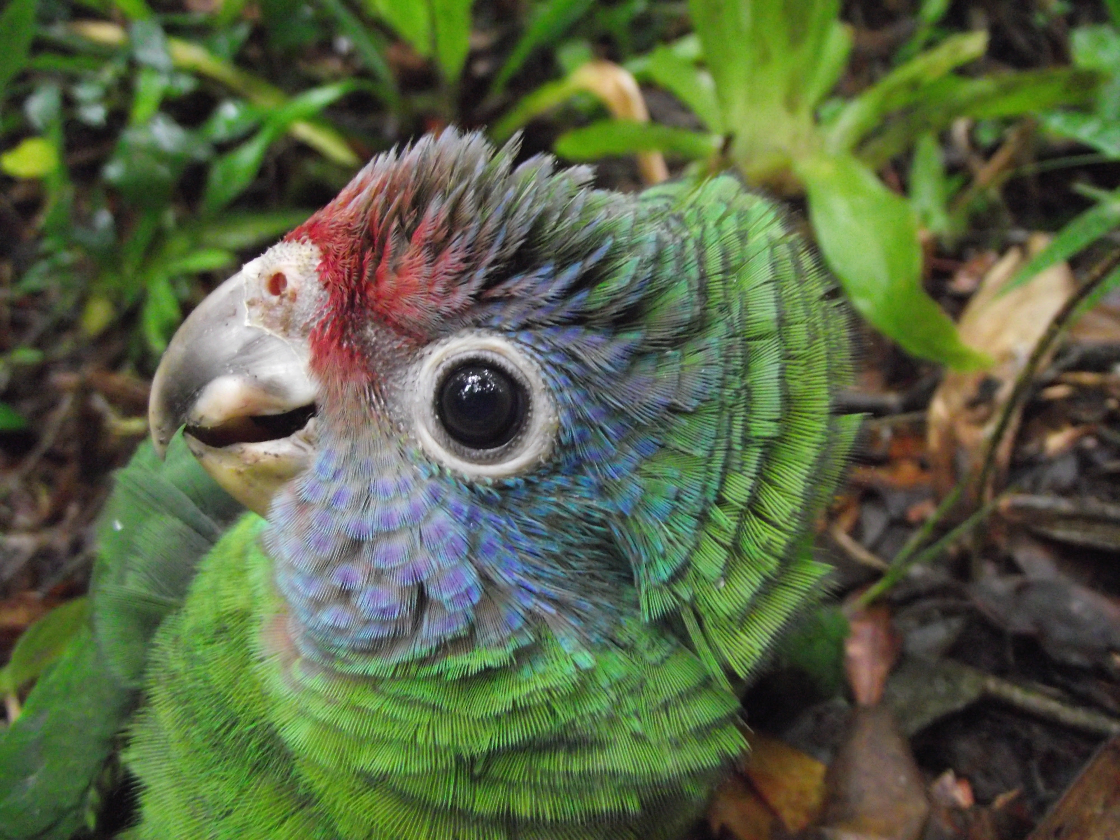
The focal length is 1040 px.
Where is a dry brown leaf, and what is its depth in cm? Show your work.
Pixel: (1008, 351)
Endpoints: (939, 494), (1046, 237)
Size in pixels = √((1046 - 939)² + (494 - 237)²) = 278 px
Actual size ≈ 4.5 cm
Distance from the camera = focal length · actual size / size in pixels = 1040 · 4.5 / 278 = 16.8 cm
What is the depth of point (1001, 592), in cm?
14.6
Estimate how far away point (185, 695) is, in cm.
10.7
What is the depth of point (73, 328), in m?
0.186
